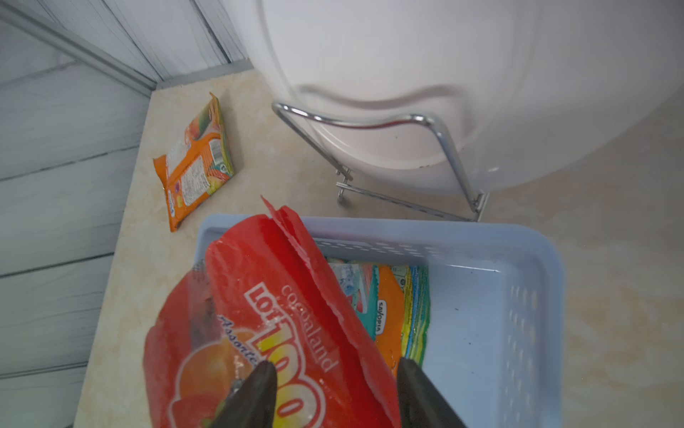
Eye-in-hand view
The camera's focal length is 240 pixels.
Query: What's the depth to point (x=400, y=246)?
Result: 145 millimetres
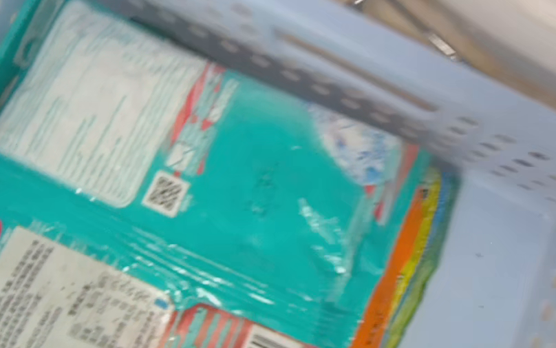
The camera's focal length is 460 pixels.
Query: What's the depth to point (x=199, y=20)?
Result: 191 millimetres
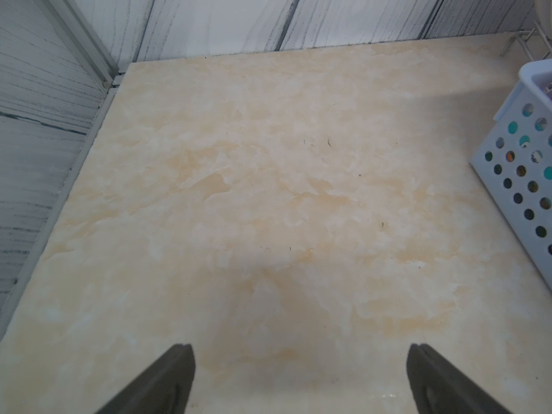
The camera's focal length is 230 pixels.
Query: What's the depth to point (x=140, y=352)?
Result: 174 millimetres
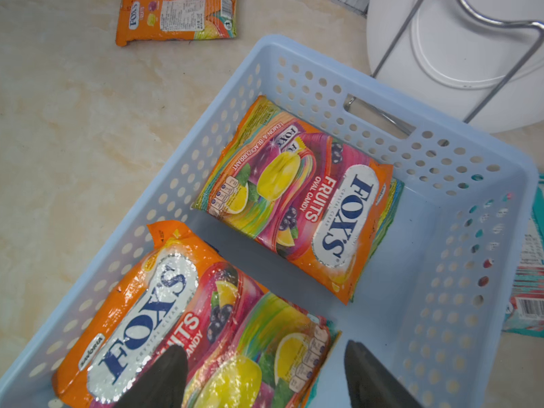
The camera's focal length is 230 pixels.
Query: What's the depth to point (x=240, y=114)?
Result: 227 millimetres
